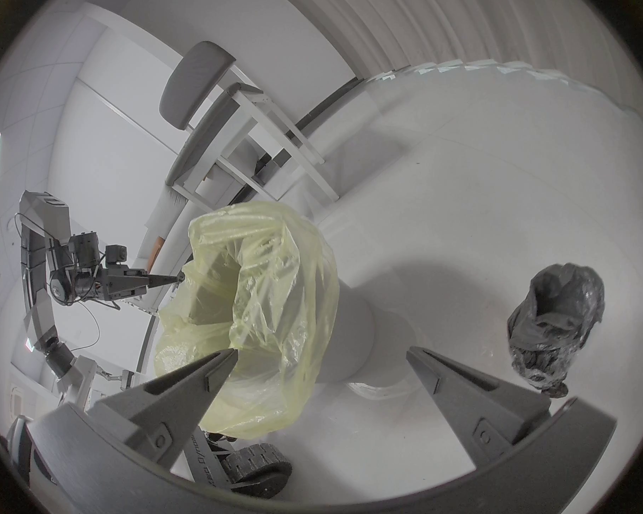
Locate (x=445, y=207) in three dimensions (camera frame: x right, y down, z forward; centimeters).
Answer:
(24.9, -10.0, 32.0)

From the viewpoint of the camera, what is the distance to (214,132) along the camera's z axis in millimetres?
378

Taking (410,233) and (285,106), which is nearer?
(410,233)

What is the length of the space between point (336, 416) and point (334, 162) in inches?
33.86

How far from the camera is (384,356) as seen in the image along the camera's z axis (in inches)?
10.39

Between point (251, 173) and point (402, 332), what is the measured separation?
143.5 centimetres

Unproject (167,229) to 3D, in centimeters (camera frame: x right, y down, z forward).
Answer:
(-181.8, -32.9, 175.4)

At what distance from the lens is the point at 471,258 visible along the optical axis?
24.7cm

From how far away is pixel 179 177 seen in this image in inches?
17.62

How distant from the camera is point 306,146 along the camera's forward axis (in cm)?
77.2

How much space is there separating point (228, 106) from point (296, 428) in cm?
72.9

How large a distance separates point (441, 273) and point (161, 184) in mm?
2719

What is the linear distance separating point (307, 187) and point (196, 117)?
1.703 metres

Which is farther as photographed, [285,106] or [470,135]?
[285,106]

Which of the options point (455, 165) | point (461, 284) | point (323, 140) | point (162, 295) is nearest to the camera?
point (461, 284)

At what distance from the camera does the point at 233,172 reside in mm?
1229

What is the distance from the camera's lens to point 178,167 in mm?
398

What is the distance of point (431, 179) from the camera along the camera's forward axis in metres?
0.375

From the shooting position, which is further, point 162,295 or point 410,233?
point 162,295

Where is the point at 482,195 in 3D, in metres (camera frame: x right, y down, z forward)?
(0.310, -0.120, 0.273)

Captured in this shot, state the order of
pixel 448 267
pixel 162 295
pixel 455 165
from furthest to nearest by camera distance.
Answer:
pixel 162 295 → pixel 455 165 → pixel 448 267

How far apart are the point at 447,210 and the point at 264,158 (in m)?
2.048

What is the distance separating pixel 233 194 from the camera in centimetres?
134.7
